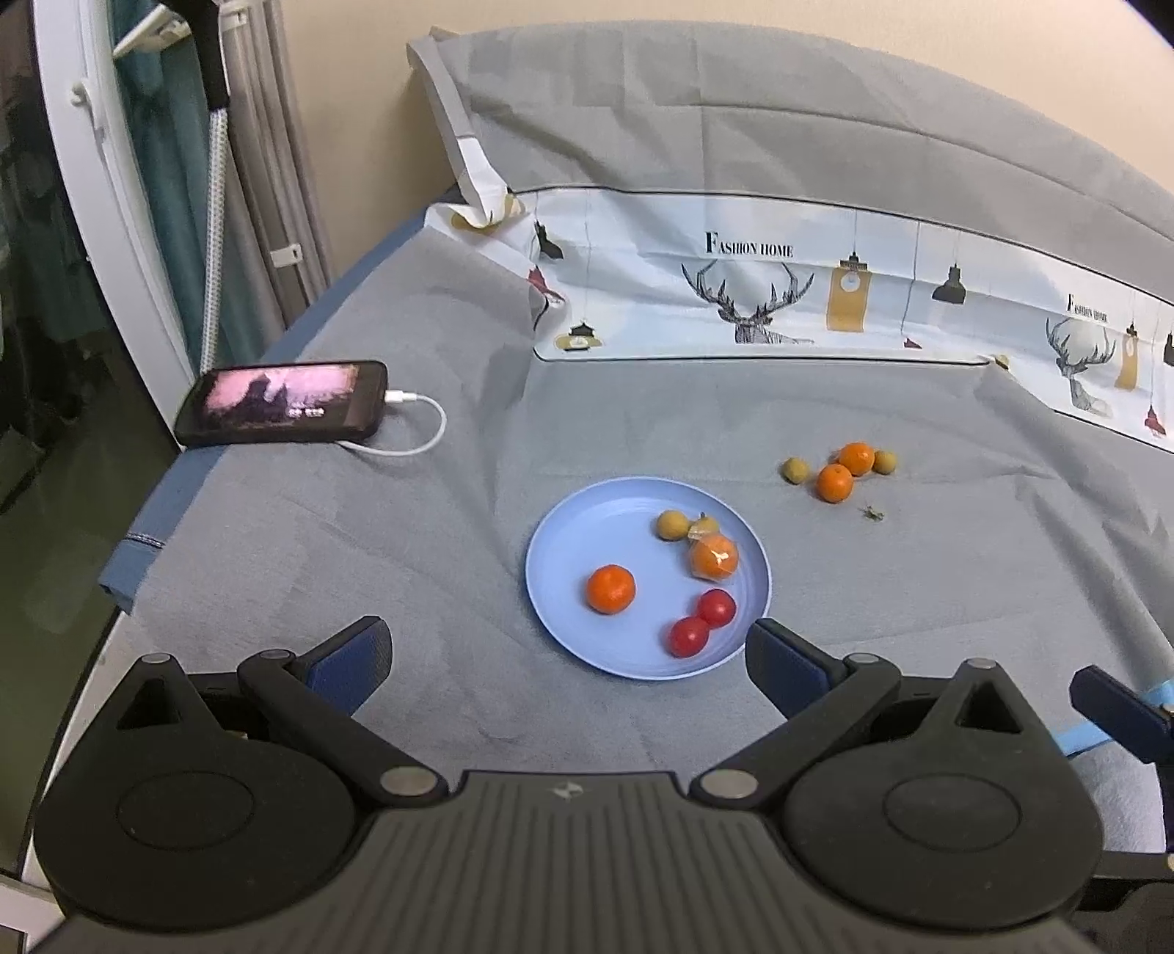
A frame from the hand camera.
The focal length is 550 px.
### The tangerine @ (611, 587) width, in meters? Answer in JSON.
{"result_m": 0.040}

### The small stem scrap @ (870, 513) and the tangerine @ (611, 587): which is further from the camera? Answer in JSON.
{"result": "small stem scrap"}

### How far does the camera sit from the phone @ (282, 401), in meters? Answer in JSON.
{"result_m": 0.345}

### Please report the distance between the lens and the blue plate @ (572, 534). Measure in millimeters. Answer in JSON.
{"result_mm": 465}

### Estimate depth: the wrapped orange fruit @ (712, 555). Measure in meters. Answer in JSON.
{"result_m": 0.425}

